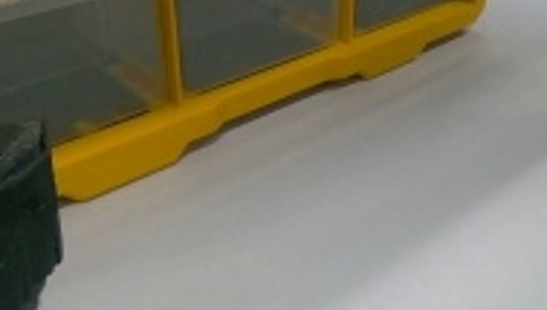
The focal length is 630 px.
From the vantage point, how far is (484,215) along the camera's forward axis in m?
0.28

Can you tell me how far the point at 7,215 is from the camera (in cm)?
8.2

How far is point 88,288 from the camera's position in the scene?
252 millimetres

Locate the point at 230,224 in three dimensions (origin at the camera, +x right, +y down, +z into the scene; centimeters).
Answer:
(-1.9, 3.0, 28.2)

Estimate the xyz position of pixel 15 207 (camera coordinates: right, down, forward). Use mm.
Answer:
(-33, 7, 84)

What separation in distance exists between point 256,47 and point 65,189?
124mm

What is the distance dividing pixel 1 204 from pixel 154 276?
0.18m

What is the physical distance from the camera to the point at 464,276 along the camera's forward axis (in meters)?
0.25

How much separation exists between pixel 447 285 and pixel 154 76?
0.16 metres

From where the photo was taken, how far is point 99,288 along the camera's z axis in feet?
0.83

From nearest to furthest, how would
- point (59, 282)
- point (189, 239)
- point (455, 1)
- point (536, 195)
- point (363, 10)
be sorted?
point (59, 282) < point (189, 239) < point (536, 195) < point (363, 10) < point (455, 1)

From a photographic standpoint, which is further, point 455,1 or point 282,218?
point 455,1

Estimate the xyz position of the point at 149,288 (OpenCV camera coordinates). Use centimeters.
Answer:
(-4.8, 5.1, 25.2)

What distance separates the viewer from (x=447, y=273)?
10.03 inches

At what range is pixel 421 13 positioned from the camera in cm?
42.0

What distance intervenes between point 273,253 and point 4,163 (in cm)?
19.3

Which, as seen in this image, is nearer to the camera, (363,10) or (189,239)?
(189,239)

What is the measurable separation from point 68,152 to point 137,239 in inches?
2.04

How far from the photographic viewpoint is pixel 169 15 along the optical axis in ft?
0.95

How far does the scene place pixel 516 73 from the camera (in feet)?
1.31

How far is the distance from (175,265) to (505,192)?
0.16 metres

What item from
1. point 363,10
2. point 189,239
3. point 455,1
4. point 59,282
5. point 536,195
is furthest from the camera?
point 455,1

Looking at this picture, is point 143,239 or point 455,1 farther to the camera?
point 455,1
